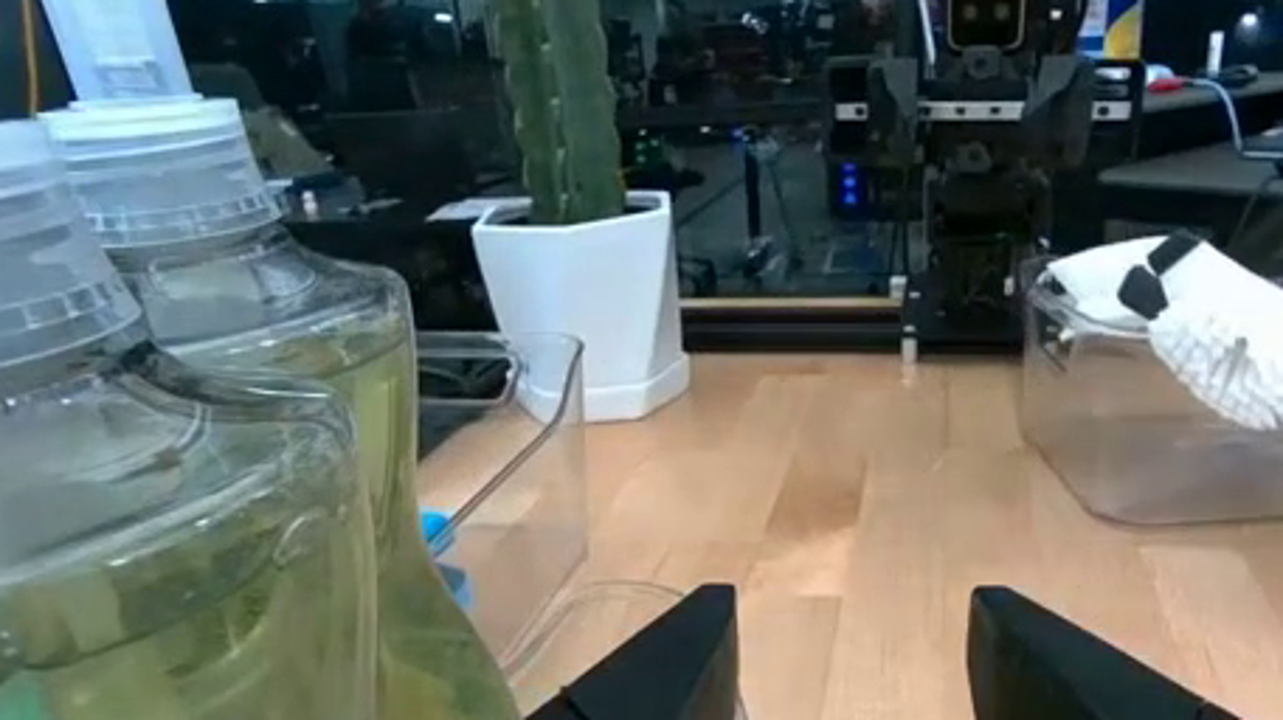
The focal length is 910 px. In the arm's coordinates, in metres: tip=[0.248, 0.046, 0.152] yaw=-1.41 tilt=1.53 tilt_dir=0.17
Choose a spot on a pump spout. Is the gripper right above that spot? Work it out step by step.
Pump spout: at (136, 43)
Going straight down, the gripper lands: below the image
Gap right in the image ≈ -0.107 m
Gap up in the image ≈ 0.062 m
Image right, in the arm's axes = (cos(yaw), sin(yaw)) = (cos(-1.41), sin(-1.41)) = (0.160, -0.987)
Image up, in the arm's axes = (-sin(yaw), cos(yaw)) = (0.987, 0.160)
Move = gap right * image right + gap up * image up = -0.107 * (0.160, -0.987) + 0.062 * (0.987, 0.160) = (0.044, 0.116) m
Target = tip + move = (0.248, 0.046) + (0.044, 0.116) = (0.292, 0.162) m
Length of the move = sqrt(0.044^2 + 0.116^2) = 0.124 m
Lined up (within 0.02 m)? 0.124 >= 0.02, so no
